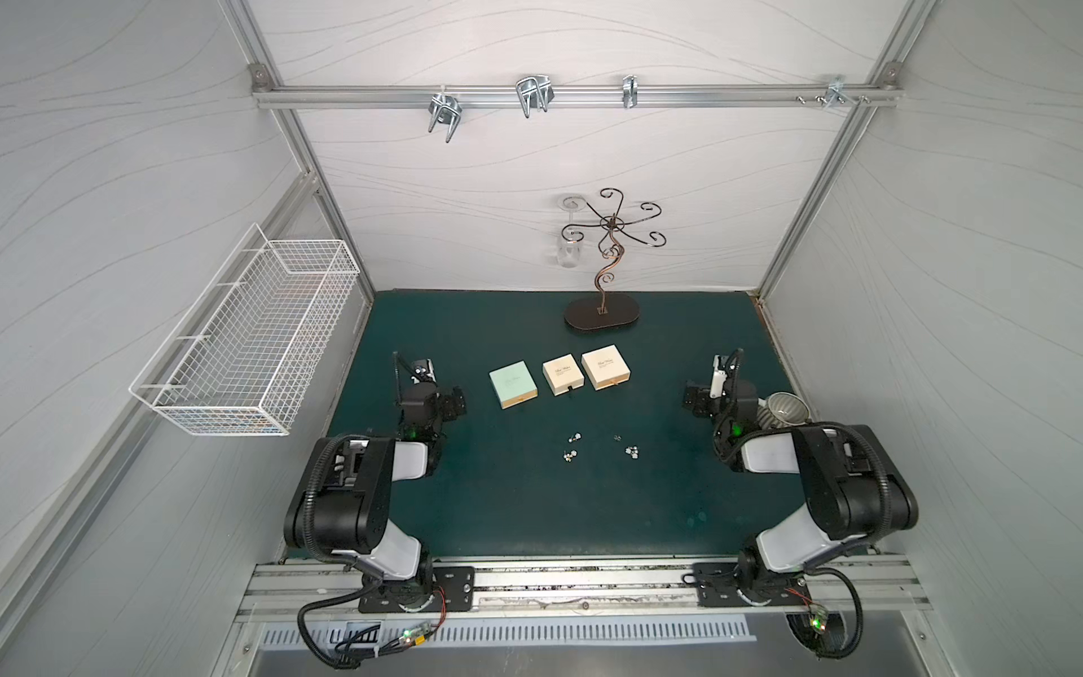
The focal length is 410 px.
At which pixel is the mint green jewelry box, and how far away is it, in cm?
(513, 384), 99.8 cm
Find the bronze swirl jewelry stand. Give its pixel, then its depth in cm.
(613, 239), 98.8 cm
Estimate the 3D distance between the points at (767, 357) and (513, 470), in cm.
73.8
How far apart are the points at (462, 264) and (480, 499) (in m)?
0.673
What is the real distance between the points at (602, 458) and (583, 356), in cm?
26.3
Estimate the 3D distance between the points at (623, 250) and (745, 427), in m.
0.467
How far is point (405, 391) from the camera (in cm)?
72.9
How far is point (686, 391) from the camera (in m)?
0.904
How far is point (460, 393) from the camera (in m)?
0.900
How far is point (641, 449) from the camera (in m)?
0.925
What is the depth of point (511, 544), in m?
0.800
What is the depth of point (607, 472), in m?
0.900
